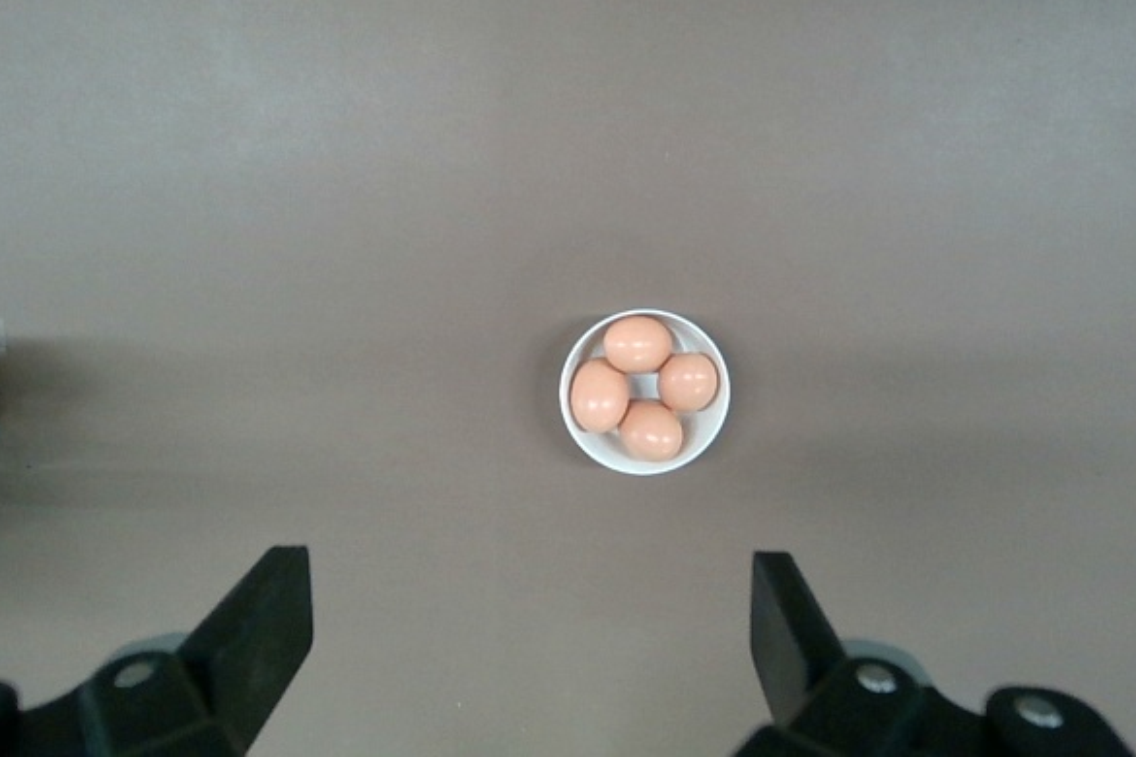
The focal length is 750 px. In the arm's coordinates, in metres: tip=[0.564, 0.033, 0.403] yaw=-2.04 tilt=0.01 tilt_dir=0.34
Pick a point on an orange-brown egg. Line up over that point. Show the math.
Orange-brown egg: at (649, 427)
Going straight down, the gripper lands at: (573, 315)
Offset right in the image ≈ 0.054 m
Offset up in the image ≈ -0.077 m
Image right, in the arm's axes = (cos(yaw), sin(yaw)) = (cos(-2.04), sin(-2.04)) = (-0.452, -0.892)
Image up, in the arm's axes = (-sin(yaw), cos(yaw)) = (0.892, -0.452)
Move = offset right · image right + offset up · image up = 0.054 · (-0.452, -0.892) + (-0.077) · (0.892, -0.452) = (-0.093, -0.013) m
Target = tip + move = (0.564, 0.033) + (-0.093, -0.013) = (0.471, 0.020) m
Distance to move = √((-0.093)² + (-0.013)²) = 0.094 m
Lined up before the move (within 0.02 m)? 0.094 ≥ 0.02, so no
